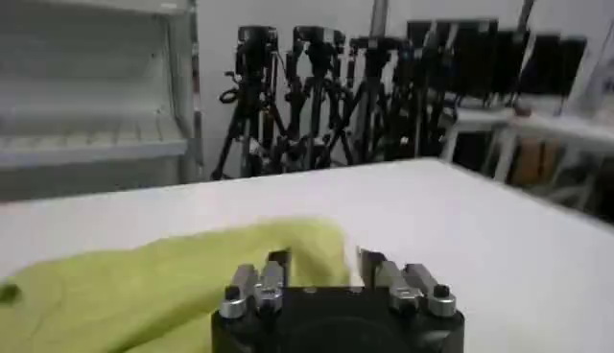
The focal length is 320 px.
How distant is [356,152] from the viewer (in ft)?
4.920

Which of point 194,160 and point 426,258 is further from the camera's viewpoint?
point 194,160

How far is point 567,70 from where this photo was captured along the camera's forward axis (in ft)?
5.327

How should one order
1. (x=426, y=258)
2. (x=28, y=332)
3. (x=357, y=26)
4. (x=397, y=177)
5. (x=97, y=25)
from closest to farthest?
(x=28, y=332)
(x=426, y=258)
(x=397, y=177)
(x=97, y=25)
(x=357, y=26)

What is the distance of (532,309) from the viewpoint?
292 millimetres

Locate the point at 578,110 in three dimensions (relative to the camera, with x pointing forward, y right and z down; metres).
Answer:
(2.283, 1.971, -0.507)

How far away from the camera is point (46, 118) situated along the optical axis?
1.016 metres

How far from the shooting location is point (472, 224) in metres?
0.440

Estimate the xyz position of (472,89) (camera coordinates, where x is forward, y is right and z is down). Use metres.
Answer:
(1.558, 0.815, -0.450)

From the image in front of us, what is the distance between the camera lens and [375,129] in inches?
52.72

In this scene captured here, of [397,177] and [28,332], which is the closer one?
[28,332]

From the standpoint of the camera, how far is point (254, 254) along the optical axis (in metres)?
0.303

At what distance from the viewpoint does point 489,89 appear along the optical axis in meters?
1.493

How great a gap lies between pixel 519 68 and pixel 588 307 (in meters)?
1.645

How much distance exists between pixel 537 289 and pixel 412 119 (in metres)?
1.236

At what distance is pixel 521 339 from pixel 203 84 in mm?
1417

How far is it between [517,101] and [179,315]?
204.2 cm
